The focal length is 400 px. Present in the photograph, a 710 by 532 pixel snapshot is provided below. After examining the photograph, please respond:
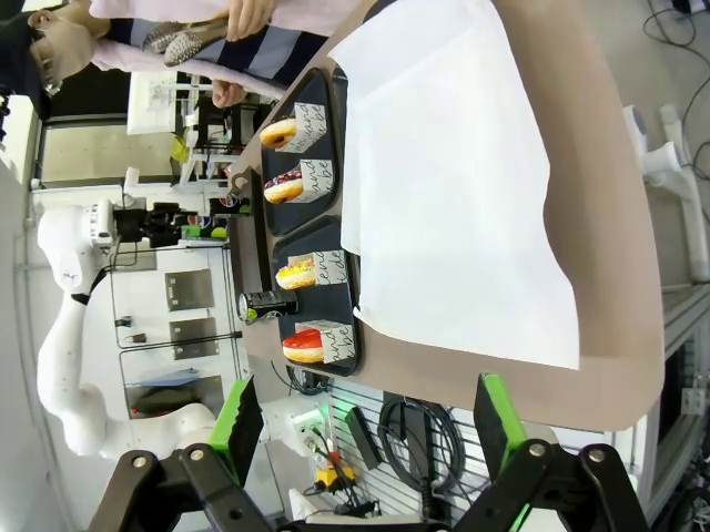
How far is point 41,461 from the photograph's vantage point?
2561mm

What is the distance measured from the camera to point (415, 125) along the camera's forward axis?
433 mm

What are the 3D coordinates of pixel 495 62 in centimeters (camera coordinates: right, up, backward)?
(12.5, 18.9, -31.0)

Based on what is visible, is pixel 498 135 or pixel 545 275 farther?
pixel 498 135

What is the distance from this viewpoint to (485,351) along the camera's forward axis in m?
0.364

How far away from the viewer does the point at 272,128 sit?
632 mm

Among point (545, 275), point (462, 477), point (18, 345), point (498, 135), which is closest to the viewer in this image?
point (545, 275)

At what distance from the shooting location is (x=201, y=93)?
2809mm

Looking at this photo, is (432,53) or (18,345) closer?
(432,53)

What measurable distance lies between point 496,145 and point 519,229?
0.269 feet

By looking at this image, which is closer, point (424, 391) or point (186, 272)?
point (424, 391)

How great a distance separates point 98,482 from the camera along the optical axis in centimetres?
306.4

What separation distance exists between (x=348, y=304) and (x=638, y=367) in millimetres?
444

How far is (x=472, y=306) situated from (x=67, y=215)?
74.6 centimetres

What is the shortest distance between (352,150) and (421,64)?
0.530ft

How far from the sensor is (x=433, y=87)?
0.403 metres

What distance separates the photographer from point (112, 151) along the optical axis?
11.476 ft

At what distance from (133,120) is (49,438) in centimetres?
305.5

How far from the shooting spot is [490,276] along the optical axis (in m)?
0.361

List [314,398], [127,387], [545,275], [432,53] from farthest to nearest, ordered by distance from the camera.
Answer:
[127,387], [314,398], [432,53], [545,275]

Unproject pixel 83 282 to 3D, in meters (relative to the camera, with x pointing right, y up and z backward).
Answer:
(-0.552, -0.017, -0.686)

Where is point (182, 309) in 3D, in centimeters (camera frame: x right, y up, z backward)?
(-181.6, -37.6, -393.9)

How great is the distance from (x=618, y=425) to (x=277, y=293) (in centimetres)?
66.5
